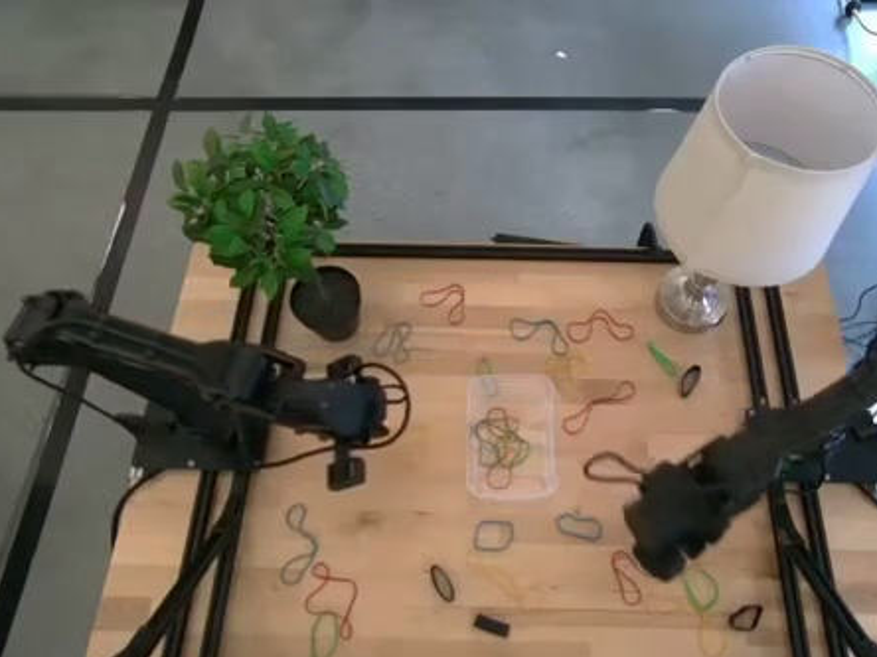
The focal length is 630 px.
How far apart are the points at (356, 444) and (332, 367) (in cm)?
11.5
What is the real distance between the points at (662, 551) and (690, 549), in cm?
4.0
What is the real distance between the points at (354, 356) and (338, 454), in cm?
13.6
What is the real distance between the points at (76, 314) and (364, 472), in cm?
36.9
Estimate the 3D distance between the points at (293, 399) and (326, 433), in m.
0.105
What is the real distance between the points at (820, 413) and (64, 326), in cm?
80.9
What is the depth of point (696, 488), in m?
0.711
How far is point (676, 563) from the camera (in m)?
0.788
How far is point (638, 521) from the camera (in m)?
0.730
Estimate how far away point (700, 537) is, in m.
0.800
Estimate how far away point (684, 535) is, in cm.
81.4
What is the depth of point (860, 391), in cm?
64.6
